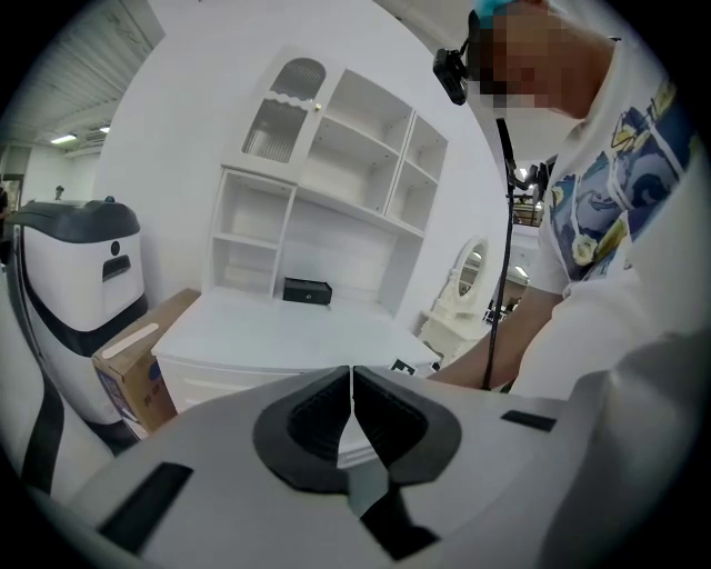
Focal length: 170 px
What distance is the spot at x=476, y=297 from the camera at? In inches, please. 64.1 in
the depth at the spot at x=431, y=281? In inches, please. 52.0 in
What's the distance from my viewpoint to the spot at x=332, y=136? In inches, please. 24.4 in
which is nearer, the spot at x=463, y=266 or the spot at x=257, y=305 the spot at x=257, y=305
the depth at the spot at x=304, y=207? In inches, please. 31.3 in
Where along the depth axis is the spot at x=430, y=155, counting from the camera? In inches, please. 32.6 in
